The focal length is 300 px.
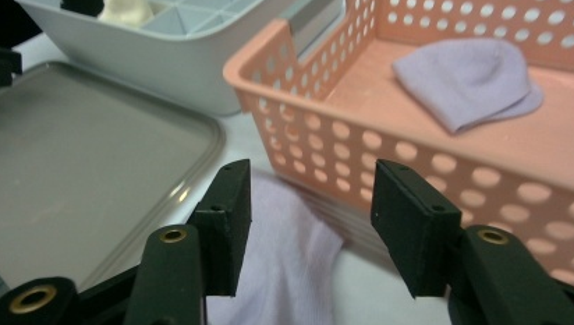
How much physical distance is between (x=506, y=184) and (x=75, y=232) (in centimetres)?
25.0

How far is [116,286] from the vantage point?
0.206 feet

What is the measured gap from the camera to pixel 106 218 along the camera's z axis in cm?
21.2

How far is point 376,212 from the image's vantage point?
9.8cm

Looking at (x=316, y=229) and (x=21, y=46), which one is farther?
(x=21, y=46)

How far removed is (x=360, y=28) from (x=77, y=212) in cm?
27.2

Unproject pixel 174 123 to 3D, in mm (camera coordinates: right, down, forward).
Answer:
(-99, -34, 266)

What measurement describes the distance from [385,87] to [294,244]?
0.156 meters

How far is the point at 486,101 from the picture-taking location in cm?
21.7

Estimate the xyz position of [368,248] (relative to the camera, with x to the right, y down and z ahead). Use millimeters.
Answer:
(46, 49, 172)

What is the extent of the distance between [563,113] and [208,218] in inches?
10.11

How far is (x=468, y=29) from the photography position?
256mm

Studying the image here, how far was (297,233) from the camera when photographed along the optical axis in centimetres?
18.5

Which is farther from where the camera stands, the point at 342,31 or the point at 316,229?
the point at 342,31

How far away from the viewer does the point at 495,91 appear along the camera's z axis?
22.0 centimetres

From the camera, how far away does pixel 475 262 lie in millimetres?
61

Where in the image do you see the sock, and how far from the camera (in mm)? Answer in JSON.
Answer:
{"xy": [284, 275], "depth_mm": 169}

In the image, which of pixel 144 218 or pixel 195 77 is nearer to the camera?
pixel 144 218
